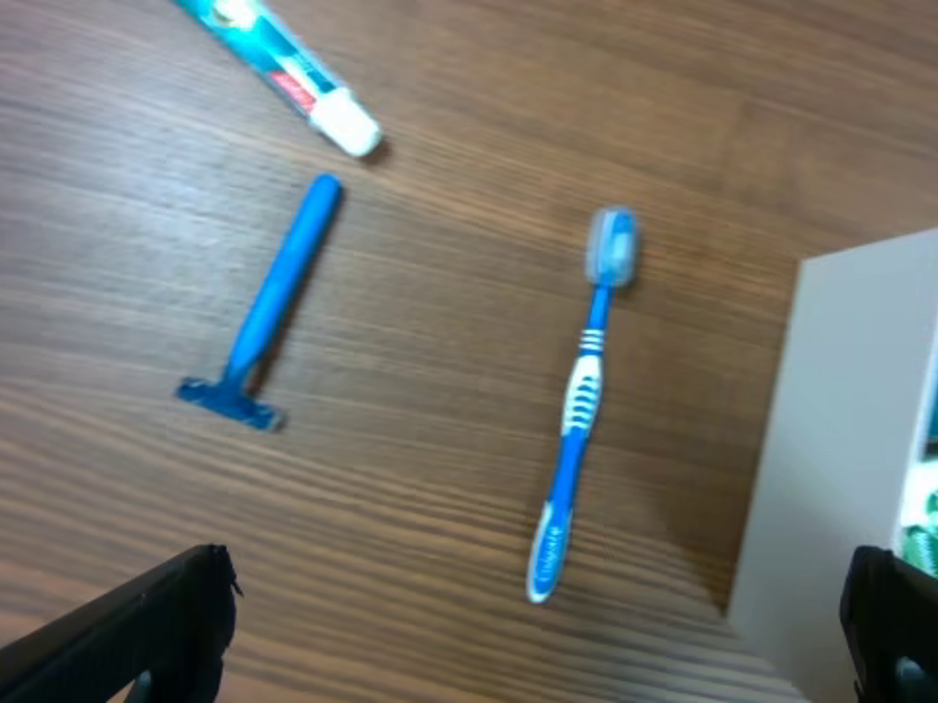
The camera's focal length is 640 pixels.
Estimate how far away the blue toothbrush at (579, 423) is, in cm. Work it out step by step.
Real size: about 18.1 cm
Opposite edges: (547, 596), (620, 207)
Size in the image = sqrt((620 - 547)^2 + (596 - 207)^2) = 396 px
Depth = focal length * real size / size in the image = 640 * 18.1 / 396 = 29.3 cm
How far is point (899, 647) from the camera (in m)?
0.08
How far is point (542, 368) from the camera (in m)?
0.30
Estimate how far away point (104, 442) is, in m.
0.27
